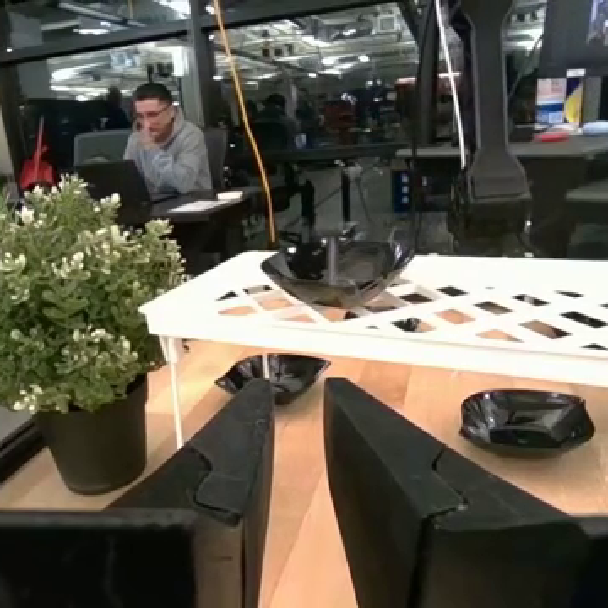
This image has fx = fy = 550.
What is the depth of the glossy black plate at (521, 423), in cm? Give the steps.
Actual size ≈ 8.6 cm
Edges: (463, 423), (591, 423)
Apparent size = 591 - 463 = 128 px
Distance from the camera = focal length * actual size / apparent size = 550 * 8.6 / 128 = 37.0 cm
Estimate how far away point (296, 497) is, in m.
0.372
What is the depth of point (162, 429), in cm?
47.2
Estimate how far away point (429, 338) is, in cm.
24.0
